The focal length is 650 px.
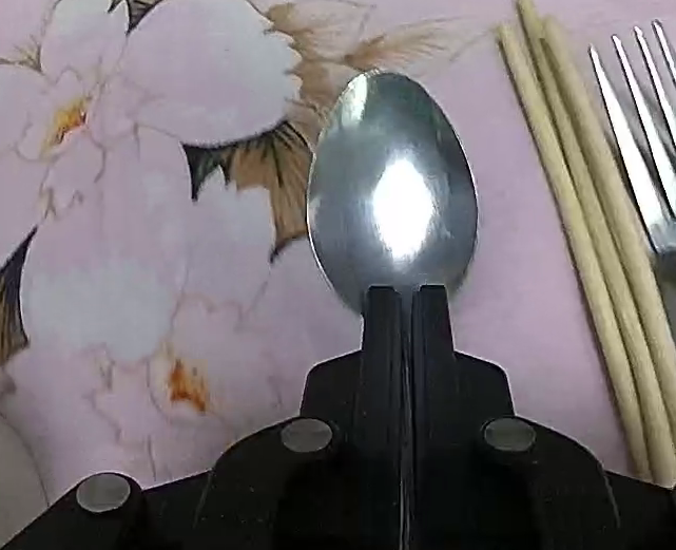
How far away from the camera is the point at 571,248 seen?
13.5 cm

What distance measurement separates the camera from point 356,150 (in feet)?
0.44

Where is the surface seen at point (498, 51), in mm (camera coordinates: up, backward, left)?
(57, -157, -41)

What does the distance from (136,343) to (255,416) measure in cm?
2.8

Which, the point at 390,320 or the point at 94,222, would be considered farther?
the point at 94,222

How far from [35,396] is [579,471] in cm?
10.1

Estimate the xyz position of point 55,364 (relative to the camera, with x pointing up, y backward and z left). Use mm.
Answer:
(-20, -123, 57)

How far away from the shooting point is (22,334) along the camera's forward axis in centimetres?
12.6

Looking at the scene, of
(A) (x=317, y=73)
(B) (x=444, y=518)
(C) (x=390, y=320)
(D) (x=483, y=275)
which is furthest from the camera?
(A) (x=317, y=73)

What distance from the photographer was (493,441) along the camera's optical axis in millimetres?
82

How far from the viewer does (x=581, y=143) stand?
0.14 meters

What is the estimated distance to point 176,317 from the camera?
0.13 meters

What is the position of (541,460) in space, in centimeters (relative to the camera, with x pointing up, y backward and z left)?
(-2.5, -7.9, -2.5)

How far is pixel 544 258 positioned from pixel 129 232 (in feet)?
0.29

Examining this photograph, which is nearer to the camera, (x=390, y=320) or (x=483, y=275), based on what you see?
(x=390, y=320)

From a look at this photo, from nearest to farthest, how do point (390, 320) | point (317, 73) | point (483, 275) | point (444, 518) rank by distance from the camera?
point (444, 518), point (390, 320), point (483, 275), point (317, 73)

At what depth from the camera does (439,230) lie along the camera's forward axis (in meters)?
0.13

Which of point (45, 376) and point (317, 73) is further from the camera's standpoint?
point (317, 73)

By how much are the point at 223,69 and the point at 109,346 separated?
74 millimetres

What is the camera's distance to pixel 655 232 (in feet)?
0.43

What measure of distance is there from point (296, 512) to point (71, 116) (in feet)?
0.38

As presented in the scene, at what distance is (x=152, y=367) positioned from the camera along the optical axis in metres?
0.12

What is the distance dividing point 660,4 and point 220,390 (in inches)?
6.19
